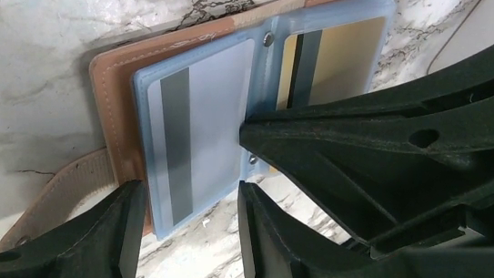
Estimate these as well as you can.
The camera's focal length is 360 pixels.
Question: fingers to the card holder at pixel <195, 97> how far
Give it in centimeters. Roughly is fine.
Answer: roughly 4 centimetres

